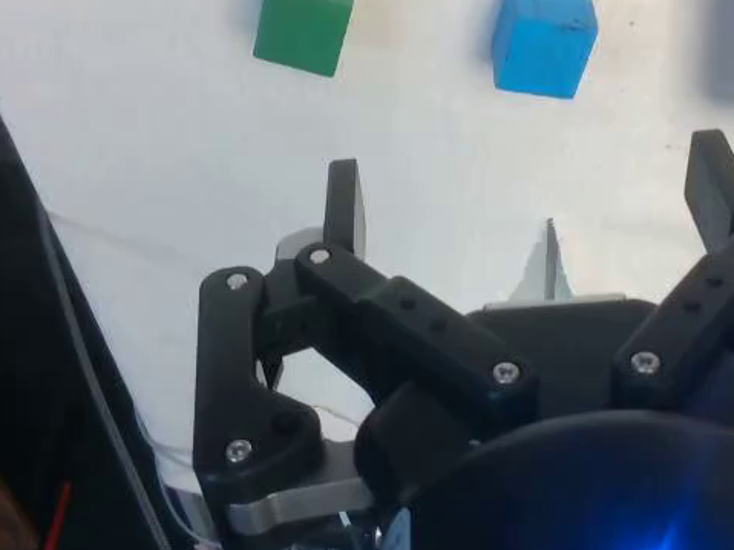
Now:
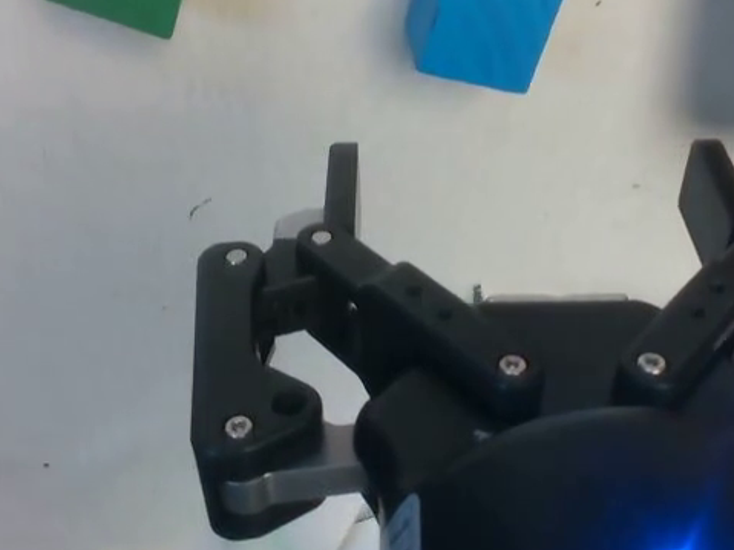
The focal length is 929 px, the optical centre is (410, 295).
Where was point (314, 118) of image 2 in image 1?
[428, 109]
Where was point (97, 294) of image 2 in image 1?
[281, 229]
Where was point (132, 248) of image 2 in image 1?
[304, 199]
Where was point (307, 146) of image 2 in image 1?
[423, 127]
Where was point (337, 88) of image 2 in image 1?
[444, 88]
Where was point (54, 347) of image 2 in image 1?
[252, 264]
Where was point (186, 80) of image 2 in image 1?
[340, 88]
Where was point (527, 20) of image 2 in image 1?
[571, 54]
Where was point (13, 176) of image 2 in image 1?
[226, 154]
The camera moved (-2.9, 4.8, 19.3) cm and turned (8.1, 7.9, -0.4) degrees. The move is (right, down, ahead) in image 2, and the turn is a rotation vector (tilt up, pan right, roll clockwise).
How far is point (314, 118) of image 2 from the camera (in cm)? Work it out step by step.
Same point in image 1: (428, 109)
Lens distortion: small
Without the rotation = (428, 109) rotated by (-8.1, -7.9, 0.4) degrees = (301, 242)
Disparity in y = 242 - 118 = 124 px
Pixels from centre = 242 - 295 = -53 px
Depth = (focal length * move down - pixels from centre * move ahead) / disparity = (929 * 4.8 - (-53) * 19.3) / 124 = (4459.2 - (-1022.9)) / 124 = 5482.1 / 124 = 44.2 cm
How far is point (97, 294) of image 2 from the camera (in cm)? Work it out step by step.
Same point in image 1: (281, 229)
Lens distortion: small
Without the rotation = (281, 229) rotated by (-8.1, -7.9, 0.4) degrees = (147, 359)
Disparity in y = 359 - 294 = 65 px
Pixels from centre = 359 - 295 = 64 px
Depth = (focal length * move down - pixels from centre * move ahead) / disparity = (929 * 4.8 - 64 * 19.3) / 65 = (4459.2 - 1235.2) / 65 = 3224 / 65 = 49.6 cm
